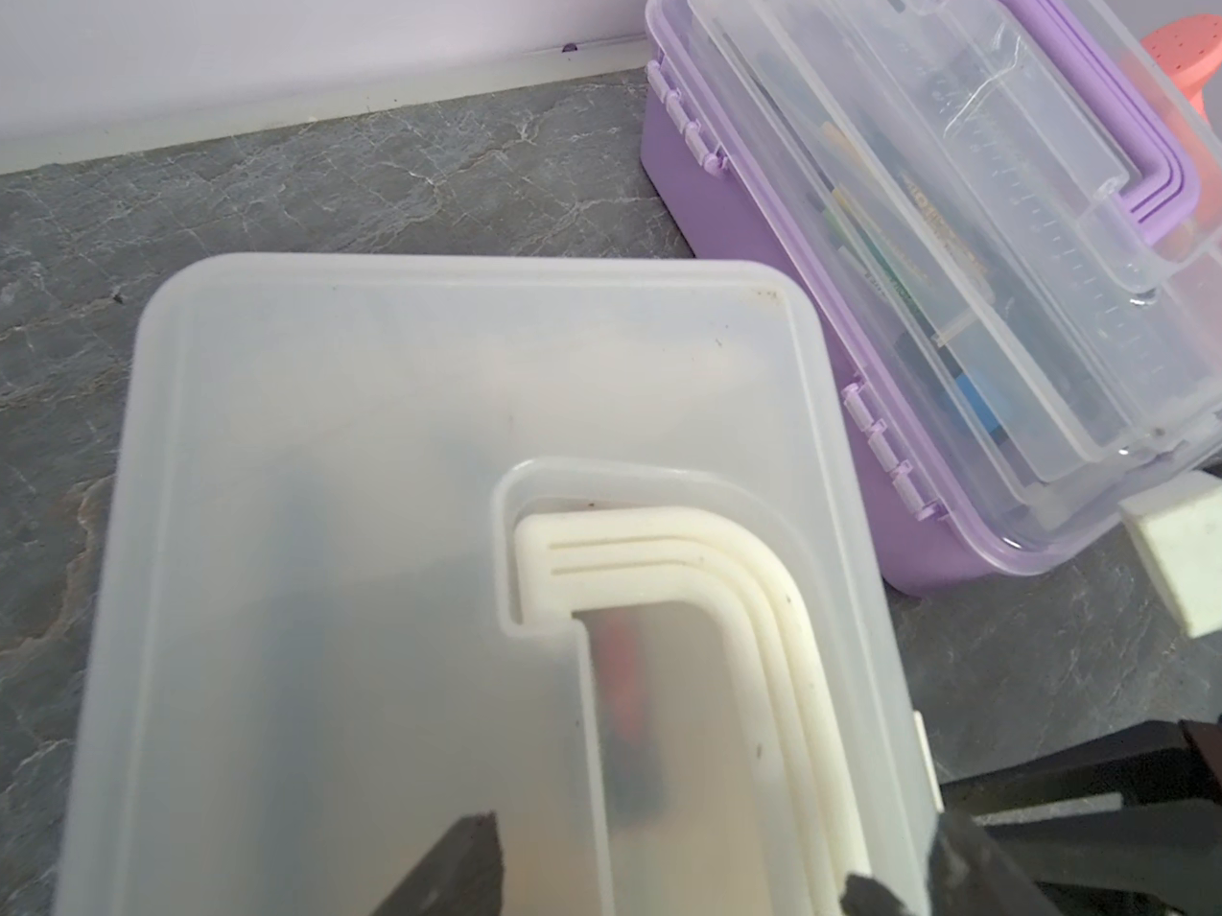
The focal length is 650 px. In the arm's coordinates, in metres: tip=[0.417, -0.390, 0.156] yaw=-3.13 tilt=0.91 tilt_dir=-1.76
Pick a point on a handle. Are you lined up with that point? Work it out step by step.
Handle: at (1162, 196)
Going straight down, the gripper lands at: (592, 821)
Error right in the picture ≈ 0.160 m
Error up in the picture ≈ 0.176 m
Picture right, in the arm's axes = (cos(yaw), sin(yaw)) = (cos(-3.13), sin(-3.13)) = (-1.000, -0.012)
Picture up, in the arm's axes = (-sin(yaw), cos(yaw)) = (0.012, -1.000)
Move = error right × picture right + error up × picture up = 0.160 × (-1.000, -0.012) + 0.176 × (0.012, -1.000) = (-0.158, -0.178) m
Target = tip + move = (0.417, -0.390) + (-0.158, -0.178) = (0.259, -0.568) m
Length of the move = √((-0.158)² + (-0.178)²) = 0.238 m
Lined up (within 0.02 m)? 0.238 ≥ 0.02, so no
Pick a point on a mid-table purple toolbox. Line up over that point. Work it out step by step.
Mid-table purple toolbox: at (918, 131)
Going straight down, the gripper lands at: (592, 821)
Error right in the picture ≈ 0.081 m
Error up in the picture ≈ 0.195 m
Picture right, in the arm's axes = (cos(yaw), sin(yaw)) = (cos(-3.13), sin(-3.13)) = (-1.000, -0.012)
Picture up, in the arm's axes = (-sin(yaw), cos(yaw)) = (0.012, -1.000)
Move = error right × picture right + error up × picture up = 0.081 × (-1.000, -0.012) + 0.195 × (0.012, -1.000) = (-0.079, -0.196) m
Target = tip + move = (0.417, -0.390) + (-0.079, -0.196) = (0.338, -0.586) m
Length of the move = √((-0.079)² + (-0.196)²) = 0.211 m
Lined up before moving (within 0.02 m)? 0.211 ≥ 0.02, so no
